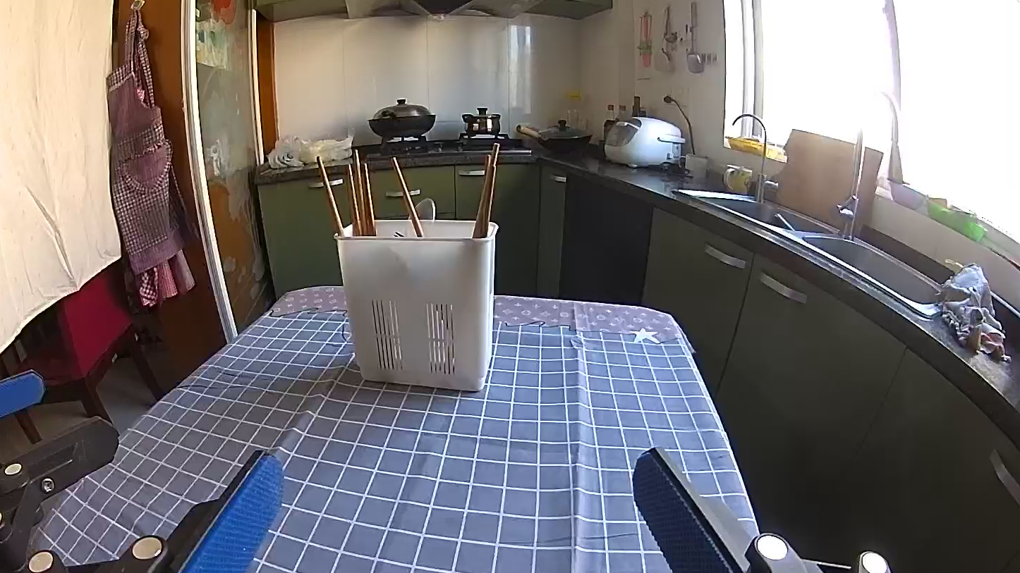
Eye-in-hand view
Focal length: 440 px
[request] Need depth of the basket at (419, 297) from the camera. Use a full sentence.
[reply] The basket at (419, 297) sits 39.2 centimetres from the camera.
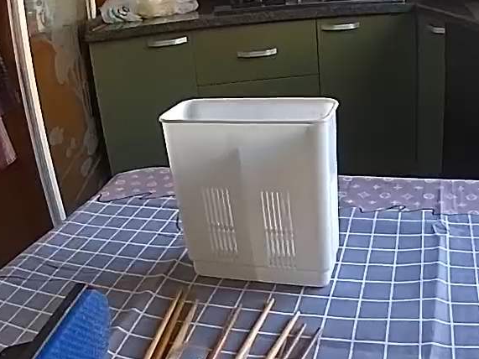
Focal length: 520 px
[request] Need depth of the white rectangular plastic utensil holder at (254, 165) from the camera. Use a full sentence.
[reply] The white rectangular plastic utensil holder at (254, 165) sits 41.5 centimetres from the camera.
